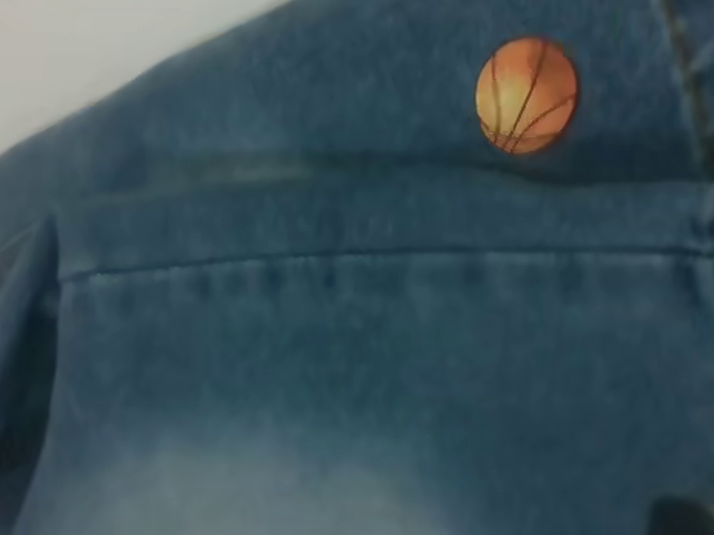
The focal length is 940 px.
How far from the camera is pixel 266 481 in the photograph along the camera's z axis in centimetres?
27.4

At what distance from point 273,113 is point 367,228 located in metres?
0.06

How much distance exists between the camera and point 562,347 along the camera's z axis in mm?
222

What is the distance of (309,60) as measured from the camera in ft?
0.93

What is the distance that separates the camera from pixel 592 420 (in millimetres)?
216

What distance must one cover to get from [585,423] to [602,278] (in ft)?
0.11

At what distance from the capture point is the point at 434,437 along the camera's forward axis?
0.803ft

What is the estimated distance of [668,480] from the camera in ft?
0.67

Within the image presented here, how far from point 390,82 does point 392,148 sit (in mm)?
18

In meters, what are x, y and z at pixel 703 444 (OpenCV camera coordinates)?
(0.074, 0.038, 0.197)

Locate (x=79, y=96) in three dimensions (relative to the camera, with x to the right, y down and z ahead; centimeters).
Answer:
(-11.3, -6.9, 39.2)

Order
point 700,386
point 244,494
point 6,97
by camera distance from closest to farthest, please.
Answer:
point 700,386 < point 244,494 < point 6,97

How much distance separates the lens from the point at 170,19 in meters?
0.34

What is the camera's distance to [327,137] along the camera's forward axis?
10.99 inches

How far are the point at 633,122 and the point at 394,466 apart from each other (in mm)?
108

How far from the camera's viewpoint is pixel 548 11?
0.754 ft

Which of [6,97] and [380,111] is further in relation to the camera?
[6,97]

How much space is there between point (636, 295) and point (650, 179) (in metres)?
0.03

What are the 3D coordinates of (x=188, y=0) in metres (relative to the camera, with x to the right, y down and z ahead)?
(-0.058, -0.092, 0.334)

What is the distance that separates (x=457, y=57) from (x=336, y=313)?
0.08 metres

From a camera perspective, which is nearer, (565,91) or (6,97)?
(565,91)

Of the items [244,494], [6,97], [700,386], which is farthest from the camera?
[6,97]

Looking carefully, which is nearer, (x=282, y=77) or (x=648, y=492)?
(x=648, y=492)
